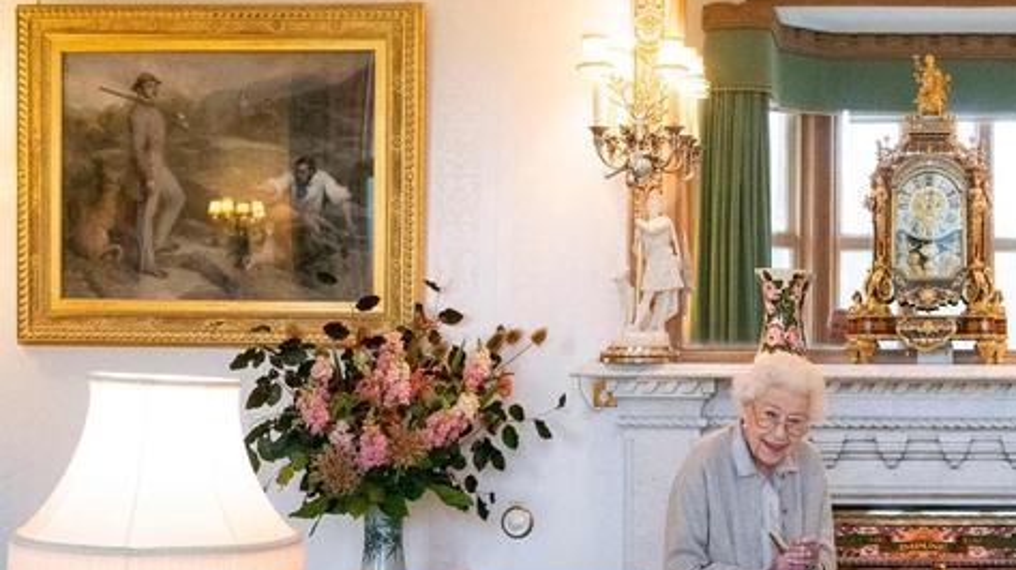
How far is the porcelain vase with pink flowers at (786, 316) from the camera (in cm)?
585.2
